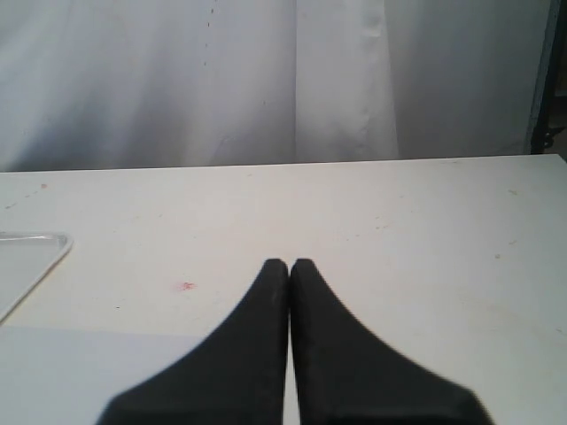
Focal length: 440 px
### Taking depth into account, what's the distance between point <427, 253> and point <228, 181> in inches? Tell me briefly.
distance from point <427, 253> to point <228, 181> is roughly 12.0 in

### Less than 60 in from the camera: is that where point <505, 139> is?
yep

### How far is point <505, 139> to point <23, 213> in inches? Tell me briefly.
The Euclidean distance from point <505, 139> to point <23, 213> measures 29.1 in.

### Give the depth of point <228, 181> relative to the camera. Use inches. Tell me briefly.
In this image, the depth of point <228, 181> is roughly 25.3 in.

